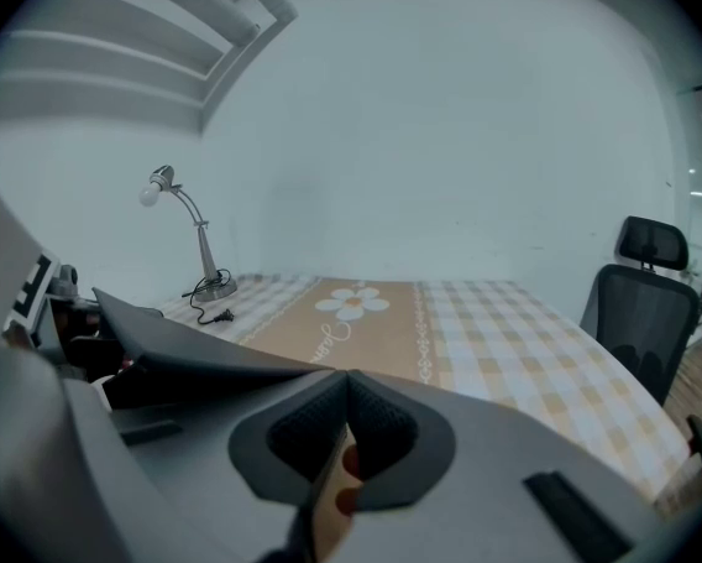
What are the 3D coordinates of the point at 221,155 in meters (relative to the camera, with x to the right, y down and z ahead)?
(-0.541, -0.530, 0.593)

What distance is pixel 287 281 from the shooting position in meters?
0.637

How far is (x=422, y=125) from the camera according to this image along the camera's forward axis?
1.394 feet

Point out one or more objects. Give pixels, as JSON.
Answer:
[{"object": "lid", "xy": [186, 333]}]

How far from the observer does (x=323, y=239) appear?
61.0 cm

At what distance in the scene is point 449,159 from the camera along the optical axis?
44.0 cm

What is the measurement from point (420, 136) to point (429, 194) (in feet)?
0.572

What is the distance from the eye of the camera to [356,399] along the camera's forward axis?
9.2 centimetres

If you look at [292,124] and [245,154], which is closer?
[292,124]

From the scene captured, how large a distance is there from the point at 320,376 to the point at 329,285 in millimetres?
491

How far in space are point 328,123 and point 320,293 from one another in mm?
538

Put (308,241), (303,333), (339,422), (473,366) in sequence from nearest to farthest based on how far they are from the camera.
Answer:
1. (339,422)
2. (473,366)
3. (303,333)
4. (308,241)

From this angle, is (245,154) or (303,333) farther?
(245,154)

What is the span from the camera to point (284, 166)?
1.828ft

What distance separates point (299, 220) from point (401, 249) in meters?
0.352

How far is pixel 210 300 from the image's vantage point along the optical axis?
20.04 inches

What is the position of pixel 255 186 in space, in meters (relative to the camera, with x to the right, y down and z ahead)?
(-0.359, -0.358, 0.606)

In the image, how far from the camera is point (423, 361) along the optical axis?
250 mm
